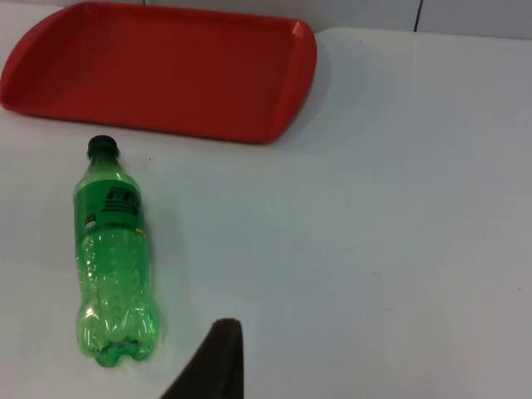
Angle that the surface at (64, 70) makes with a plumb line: 89°
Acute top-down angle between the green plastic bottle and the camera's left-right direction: 77°
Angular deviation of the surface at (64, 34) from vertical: 46°
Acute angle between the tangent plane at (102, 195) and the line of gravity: 89°
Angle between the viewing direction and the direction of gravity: 41°
